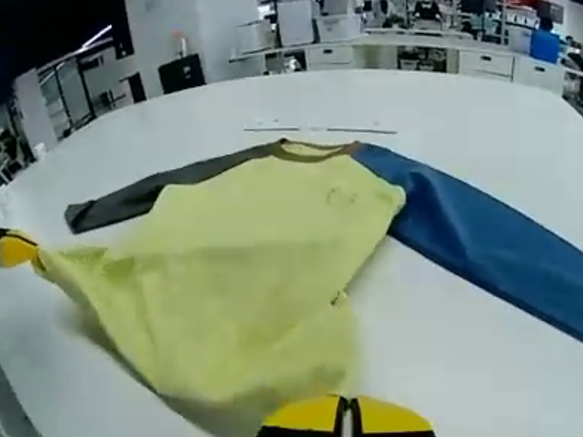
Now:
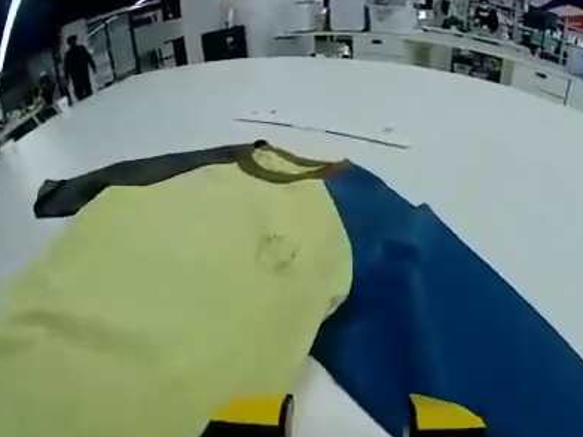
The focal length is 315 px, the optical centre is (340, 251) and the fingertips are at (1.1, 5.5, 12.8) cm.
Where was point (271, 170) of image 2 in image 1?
[304, 155]
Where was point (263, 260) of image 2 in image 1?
[334, 201]
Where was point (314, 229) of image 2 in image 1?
[362, 180]
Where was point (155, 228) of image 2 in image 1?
[227, 205]
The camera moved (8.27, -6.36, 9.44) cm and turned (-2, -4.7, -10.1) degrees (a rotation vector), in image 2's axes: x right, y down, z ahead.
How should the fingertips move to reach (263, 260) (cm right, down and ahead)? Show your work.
Same point in image 1: (334, 201)
Lens distortion: small
With the camera's turn undone = (334, 201) rotated by (2, 4.7, 10.1) degrees = (370, 192)
Disparity in x = 370 - 263 = 107 px
Pixels from centre = 370 - 340 = 30 px
Depth = (focal length × move right - pixels from centre × move ahead) / disparity = (315 × 8.27 - 30 × 9.44) / 107 = (2605.05 - 283.2) / 107 = 2321.85 / 107 = 21.7 cm
Right of the camera = (x - centre x) × depth / focal length = (263 - 340) × 21.7 / 315 = -5.3 cm
Down from the camera = (y - centre y) × depth / focal length = (260 - 251) × 21.7 / 315 = 0.6 cm
From the fingertips = (right, down, depth) - fingertips = (-5.3, 0.6, 21.7) - (1.1, 5.5, 12.8) = (-6.4, -4.9, 8.9) cm
Between the fingers? no
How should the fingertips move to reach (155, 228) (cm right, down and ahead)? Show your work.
Same point in image 1: (227, 205)
Lens distortion: too large to triangulate
Depth ≈ 25.5 cm
Right of the camera ≈ -17.1 cm
Down from the camera ≈ -2.2 cm
From the fingertips = (right, down, depth) - fingertips = (-17.1, -2.2, 25.5) - (1.1, 5.5, 12.8) = (-18.2, -7.7, 12.7) cm
Between the fingers? no
